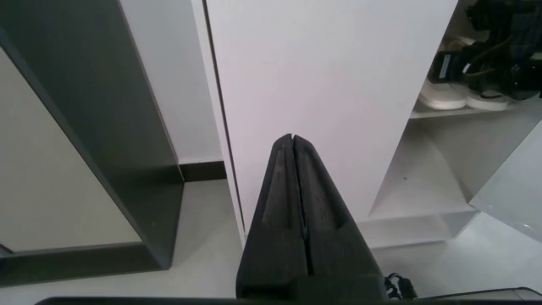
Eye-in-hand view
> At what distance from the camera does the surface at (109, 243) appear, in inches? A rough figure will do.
around 25 in
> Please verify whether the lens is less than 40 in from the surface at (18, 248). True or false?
true
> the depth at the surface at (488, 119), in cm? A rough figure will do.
around 61 cm
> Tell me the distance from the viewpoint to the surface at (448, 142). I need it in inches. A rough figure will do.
around 29 in
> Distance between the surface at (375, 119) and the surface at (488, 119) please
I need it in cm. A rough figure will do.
around 36 cm
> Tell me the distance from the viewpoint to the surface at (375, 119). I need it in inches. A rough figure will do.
around 18 in
